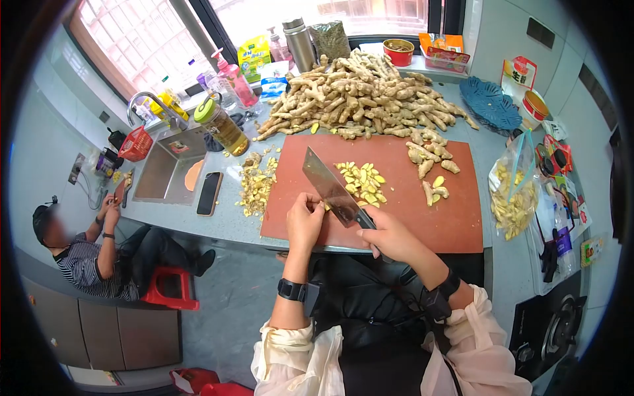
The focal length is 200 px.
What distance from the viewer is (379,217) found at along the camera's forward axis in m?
0.329

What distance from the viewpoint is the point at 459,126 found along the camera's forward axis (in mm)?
477

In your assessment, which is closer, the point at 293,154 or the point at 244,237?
the point at 244,237

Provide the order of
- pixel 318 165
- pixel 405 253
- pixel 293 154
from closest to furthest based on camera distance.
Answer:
pixel 405 253, pixel 318 165, pixel 293 154

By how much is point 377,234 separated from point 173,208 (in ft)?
2.298

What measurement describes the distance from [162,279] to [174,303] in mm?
375

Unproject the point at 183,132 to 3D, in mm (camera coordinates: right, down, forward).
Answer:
(-695, -314, 845)

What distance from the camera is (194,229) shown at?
1.816ft

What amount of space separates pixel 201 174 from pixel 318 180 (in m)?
0.454

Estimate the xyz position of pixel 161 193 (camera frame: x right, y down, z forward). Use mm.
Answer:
(-925, 2, 933)

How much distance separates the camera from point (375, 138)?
20.35 inches

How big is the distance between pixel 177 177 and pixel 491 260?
1428mm

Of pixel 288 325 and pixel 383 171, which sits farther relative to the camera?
pixel 383 171

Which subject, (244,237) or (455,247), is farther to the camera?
(244,237)

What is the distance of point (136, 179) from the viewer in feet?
2.631

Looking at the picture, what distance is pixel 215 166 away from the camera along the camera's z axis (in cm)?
62.9

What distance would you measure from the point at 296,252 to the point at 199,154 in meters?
0.960

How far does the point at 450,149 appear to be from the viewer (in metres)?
0.437

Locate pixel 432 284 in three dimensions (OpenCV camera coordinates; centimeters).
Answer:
(19.8, 15.7, 28.4)

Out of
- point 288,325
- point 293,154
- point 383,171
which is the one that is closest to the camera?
point 288,325

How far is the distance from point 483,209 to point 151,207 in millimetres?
1168

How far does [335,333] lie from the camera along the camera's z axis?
13.80 inches

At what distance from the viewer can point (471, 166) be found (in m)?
0.410
